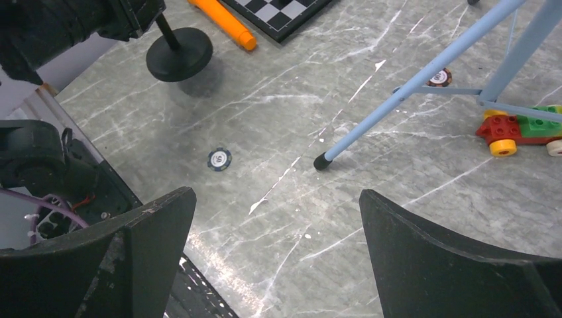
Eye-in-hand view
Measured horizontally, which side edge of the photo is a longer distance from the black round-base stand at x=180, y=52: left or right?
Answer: right
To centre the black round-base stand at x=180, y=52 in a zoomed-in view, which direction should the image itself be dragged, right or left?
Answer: right
